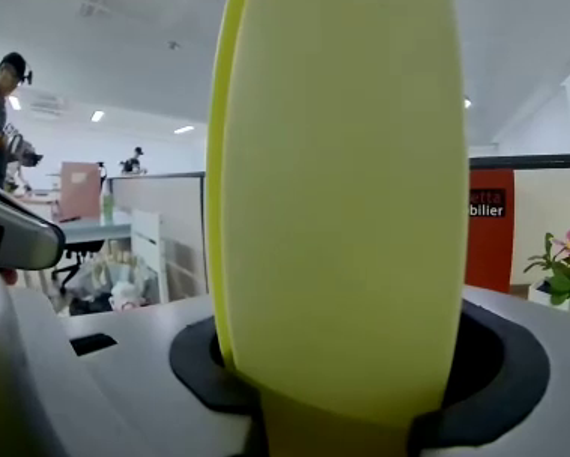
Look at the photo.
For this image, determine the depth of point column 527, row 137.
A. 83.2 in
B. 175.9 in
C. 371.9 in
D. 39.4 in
A
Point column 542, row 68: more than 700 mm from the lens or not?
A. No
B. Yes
B
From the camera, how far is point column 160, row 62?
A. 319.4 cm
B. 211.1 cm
A
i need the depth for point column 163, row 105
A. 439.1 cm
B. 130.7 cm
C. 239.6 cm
A
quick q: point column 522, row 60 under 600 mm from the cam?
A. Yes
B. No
B
